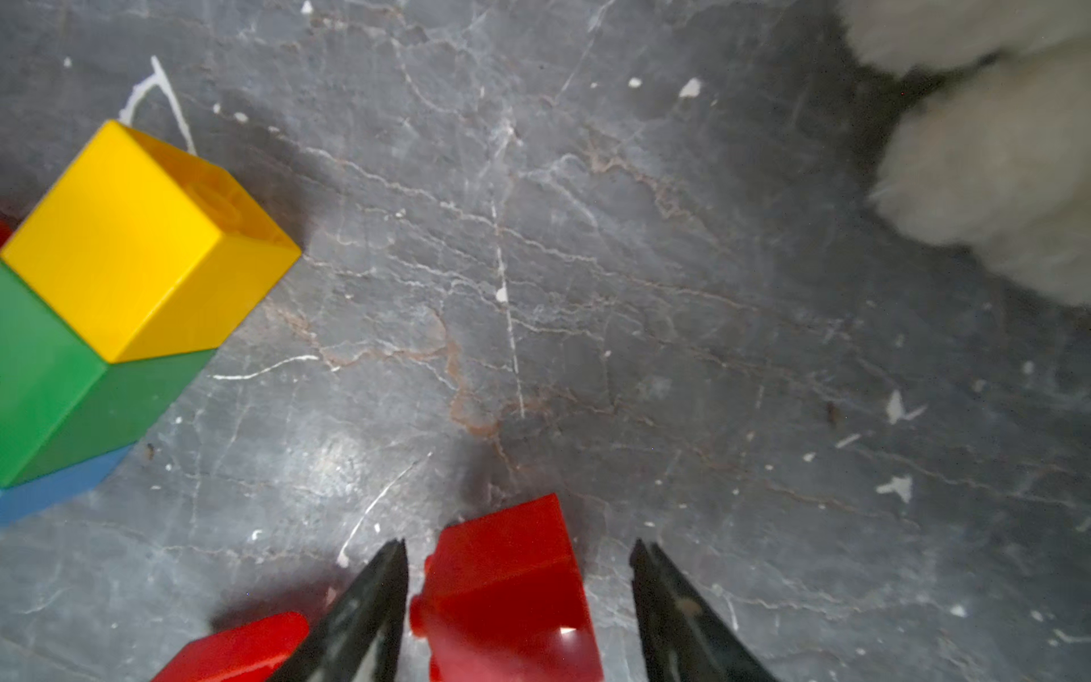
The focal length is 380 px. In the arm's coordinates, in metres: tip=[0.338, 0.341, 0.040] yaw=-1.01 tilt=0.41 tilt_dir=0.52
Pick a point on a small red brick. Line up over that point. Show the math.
Small red brick: at (501, 583)
Spot straight below the gripper: (528, 559)
Offset right in the image ≈ -0.007 m
Offset up in the image ≈ -0.004 m
Image right, in the arm's axes = (cos(yaw), sin(yaw)) = (cos(-1.01), sin(-1.01)) = (0.532, -0.847)
Image up, in the arm's axes = (-sin(yaw), cos(yaw)) = (0.847, 0.532)
Move = offset right · image right + offset up · image up = -0.007 · (0.532, -0.847) + (-0.004) · (0.847, 0.532) = (-0.007, 0.004) m
Goal = tip + move = (0.338, 0.341) + (-0.007, 0.004) = (0.331, 0.345) m
Distance to move = √((-0.007)² + 0.004²) = 0.008 m
Lined up before the move (within 0.02 m)? 0.008 < 0.02, so yes
